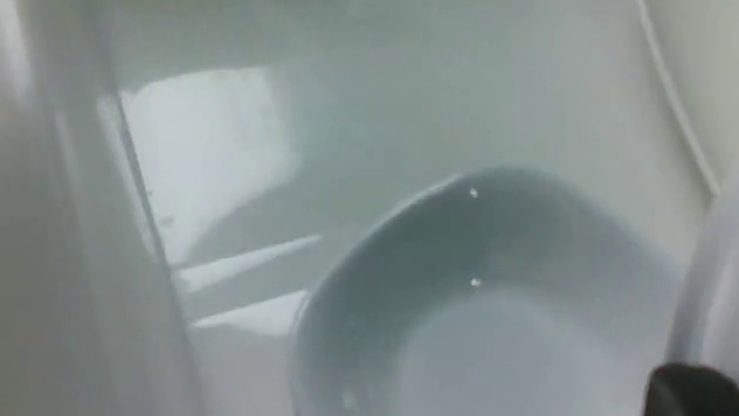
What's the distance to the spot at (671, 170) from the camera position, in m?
It's 0.392 metres away.

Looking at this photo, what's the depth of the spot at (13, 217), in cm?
I'd say 22.7 centimetres.

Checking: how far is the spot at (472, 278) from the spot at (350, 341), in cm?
It's about 4.7 centimetres.

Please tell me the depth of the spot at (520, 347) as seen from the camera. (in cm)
Approximately 33.6 centimetres.

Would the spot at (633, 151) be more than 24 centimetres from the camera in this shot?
Yep.

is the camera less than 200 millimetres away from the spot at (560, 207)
Nope.

